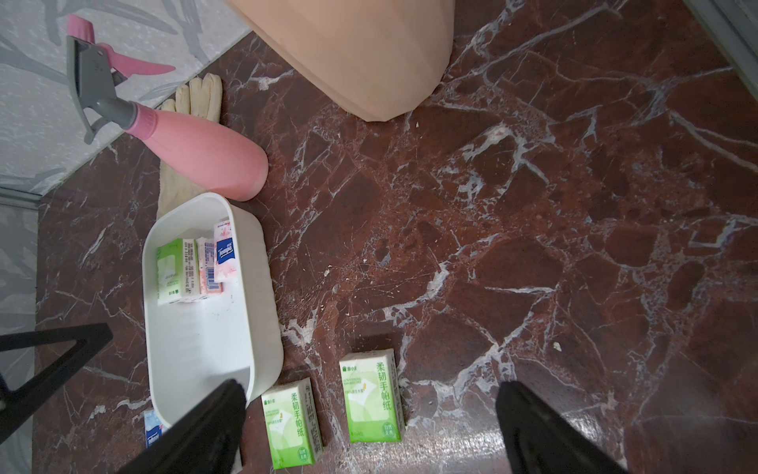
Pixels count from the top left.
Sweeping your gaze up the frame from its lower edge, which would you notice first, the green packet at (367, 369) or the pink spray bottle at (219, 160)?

the green packet

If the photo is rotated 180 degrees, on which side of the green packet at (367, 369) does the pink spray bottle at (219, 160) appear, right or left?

right

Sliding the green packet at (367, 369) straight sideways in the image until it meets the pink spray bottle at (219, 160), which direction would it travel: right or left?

left

